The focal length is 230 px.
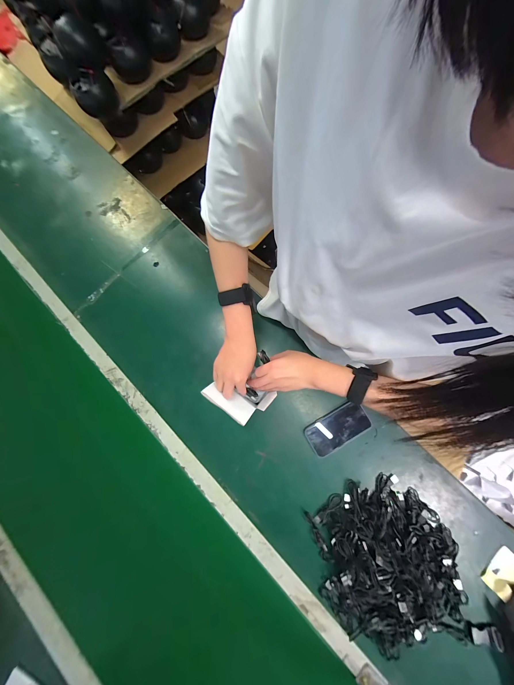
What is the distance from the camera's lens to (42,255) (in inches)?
24.45

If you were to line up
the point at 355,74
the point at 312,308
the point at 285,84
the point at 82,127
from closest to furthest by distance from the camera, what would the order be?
the point at 355,74, the point at 285,84, the point at 312,308, the point at 82,127

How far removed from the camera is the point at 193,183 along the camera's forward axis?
1.071 metres

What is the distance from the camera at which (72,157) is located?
69.1cm

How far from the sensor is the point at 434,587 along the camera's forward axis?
413mm

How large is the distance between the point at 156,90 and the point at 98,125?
239 mm

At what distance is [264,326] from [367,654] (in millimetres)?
701

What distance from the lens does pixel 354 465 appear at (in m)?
0.514

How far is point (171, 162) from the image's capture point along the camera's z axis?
99.8 centimetres

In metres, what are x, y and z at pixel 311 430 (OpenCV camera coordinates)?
(0.126, 0.205, 0.526)

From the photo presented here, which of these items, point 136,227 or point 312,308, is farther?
point 136,227

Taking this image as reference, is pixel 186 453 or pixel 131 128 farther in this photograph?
pixel 131 128

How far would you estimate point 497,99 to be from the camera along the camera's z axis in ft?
0.382

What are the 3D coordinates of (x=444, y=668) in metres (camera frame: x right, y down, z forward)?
(0.367, 0.638, 0.441)

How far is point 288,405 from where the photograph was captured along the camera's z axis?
55.6 centimetres

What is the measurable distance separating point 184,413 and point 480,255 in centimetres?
57.0

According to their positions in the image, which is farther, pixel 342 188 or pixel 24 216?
pixel 24 216

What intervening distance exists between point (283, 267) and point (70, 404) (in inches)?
21.80

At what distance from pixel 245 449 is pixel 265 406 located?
7.36 inches

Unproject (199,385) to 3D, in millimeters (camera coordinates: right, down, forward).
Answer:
(-147, 109, 574)

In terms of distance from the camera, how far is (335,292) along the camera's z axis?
0.299 meters

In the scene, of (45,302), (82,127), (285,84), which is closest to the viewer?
(285,84)

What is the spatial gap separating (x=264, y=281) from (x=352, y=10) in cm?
111.4
